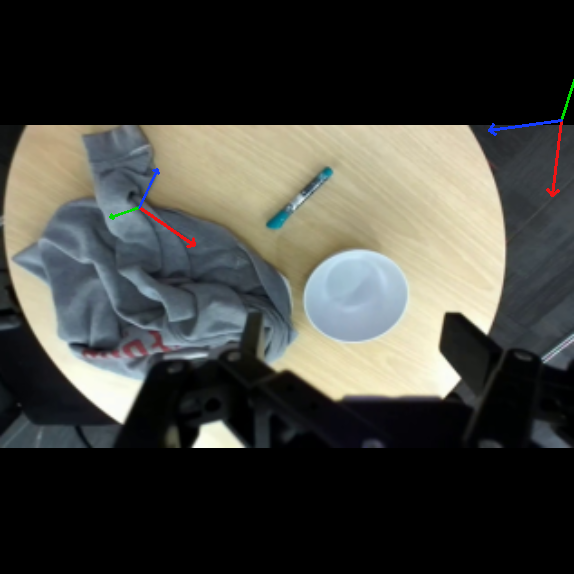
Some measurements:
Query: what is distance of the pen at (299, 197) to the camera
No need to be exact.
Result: 20 inches
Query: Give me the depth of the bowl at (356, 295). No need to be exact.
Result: 23 inches
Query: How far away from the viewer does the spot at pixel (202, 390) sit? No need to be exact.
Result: 4 inches
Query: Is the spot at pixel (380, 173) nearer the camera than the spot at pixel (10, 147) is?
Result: Yes
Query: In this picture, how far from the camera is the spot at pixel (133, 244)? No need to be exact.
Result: 21 inches
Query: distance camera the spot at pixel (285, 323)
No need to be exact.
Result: 23 inches
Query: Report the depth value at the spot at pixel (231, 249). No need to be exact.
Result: 22 inches
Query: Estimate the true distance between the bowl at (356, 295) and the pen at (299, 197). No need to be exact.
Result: 8 inches
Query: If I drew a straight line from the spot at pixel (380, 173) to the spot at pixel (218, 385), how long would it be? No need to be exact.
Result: 19 inches
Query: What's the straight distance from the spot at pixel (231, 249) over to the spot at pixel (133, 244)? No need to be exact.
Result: 6 inches
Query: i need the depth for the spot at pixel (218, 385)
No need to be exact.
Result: 4 inches
